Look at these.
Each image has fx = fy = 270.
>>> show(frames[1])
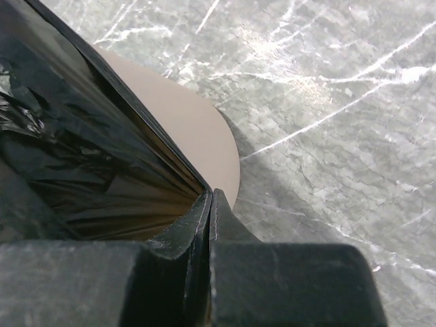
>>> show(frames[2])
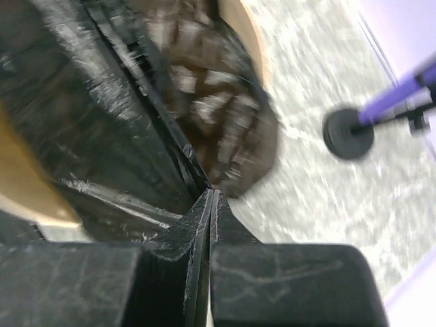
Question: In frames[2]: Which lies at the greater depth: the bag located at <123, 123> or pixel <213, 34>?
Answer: pixel <213, 34>

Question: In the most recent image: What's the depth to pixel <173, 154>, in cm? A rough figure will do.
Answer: 17 cm

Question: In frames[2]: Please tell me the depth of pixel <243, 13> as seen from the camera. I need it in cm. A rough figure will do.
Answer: 23 cm

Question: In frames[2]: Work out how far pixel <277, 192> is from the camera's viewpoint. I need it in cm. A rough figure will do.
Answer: 48 cm

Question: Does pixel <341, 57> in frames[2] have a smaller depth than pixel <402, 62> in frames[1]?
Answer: nope

